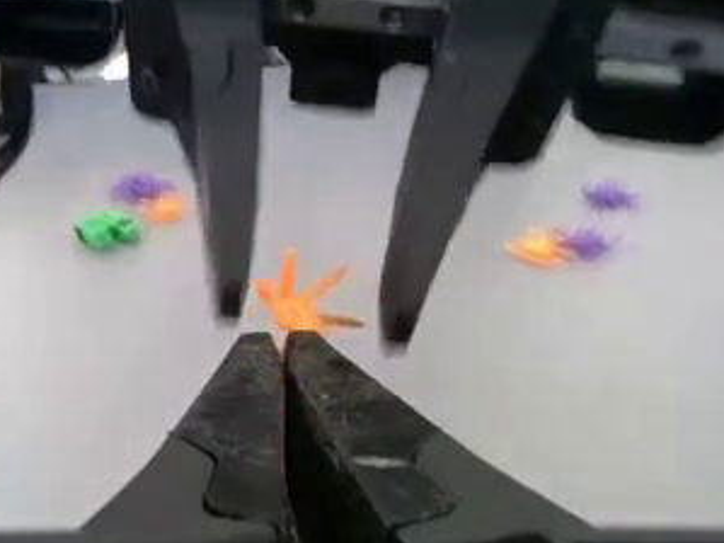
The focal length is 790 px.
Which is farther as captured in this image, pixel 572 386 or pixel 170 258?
pixel 170 258

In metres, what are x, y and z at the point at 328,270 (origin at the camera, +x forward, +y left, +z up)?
(0.433, 0.020, 0.001)

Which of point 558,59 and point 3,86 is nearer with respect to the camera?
point 558,59

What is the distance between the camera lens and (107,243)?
460 millimetres

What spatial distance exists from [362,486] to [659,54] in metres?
0.145

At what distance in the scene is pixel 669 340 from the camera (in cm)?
38.0

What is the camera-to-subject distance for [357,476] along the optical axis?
7.0 centimetres

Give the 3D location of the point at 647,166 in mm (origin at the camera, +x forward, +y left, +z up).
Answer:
(512, -166, 64)

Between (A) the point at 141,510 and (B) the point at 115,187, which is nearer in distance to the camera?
(A) the point at 141,510

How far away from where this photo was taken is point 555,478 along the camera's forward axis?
1.038 ft

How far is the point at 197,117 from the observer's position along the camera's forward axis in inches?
6.03

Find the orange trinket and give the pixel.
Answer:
[296,304]

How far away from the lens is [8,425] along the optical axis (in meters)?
0.337

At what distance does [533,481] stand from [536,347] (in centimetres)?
7.8

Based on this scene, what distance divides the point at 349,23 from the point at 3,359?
0.955 feet

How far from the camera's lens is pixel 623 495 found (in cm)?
31.0

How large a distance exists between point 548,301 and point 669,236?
0.089m

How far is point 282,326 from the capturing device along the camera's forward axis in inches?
15.46
